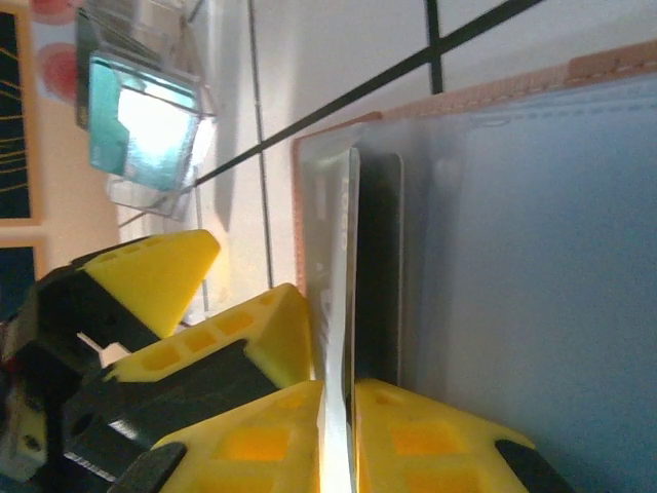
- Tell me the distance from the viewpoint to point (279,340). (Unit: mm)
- Around 122 mm.
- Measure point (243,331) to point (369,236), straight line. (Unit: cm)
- 4.7 cm
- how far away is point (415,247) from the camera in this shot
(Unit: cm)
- Roughly 9.8 cm.
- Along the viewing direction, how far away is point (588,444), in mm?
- Roughly 67 mm from the viewpoint.
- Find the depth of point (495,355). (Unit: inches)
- I'd estimate 3.2 in.
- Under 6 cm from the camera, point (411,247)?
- No
